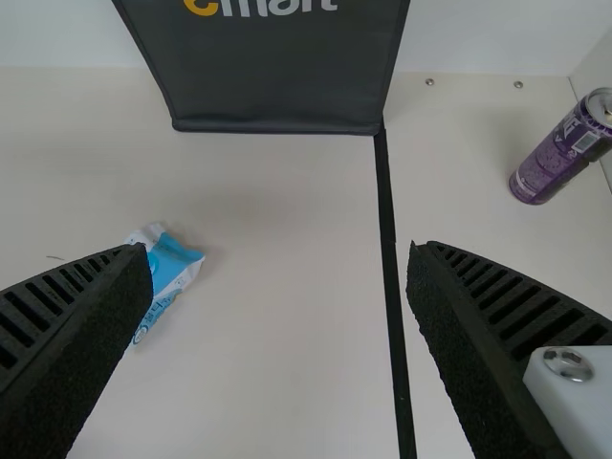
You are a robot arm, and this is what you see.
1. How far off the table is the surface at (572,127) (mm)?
130 mm.
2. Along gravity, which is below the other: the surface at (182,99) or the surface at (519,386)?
The surface at (182,99).
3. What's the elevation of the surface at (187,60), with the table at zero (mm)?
118 mm.
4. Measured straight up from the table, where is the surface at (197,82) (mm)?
86 mm.
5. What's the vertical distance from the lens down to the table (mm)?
432 mm.
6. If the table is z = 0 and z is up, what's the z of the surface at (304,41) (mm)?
148 mm.
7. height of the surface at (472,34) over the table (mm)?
68 mm.
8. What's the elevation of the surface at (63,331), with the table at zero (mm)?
355 mm.
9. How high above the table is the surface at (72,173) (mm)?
0 mm.
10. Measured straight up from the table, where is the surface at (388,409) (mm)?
0 mm.
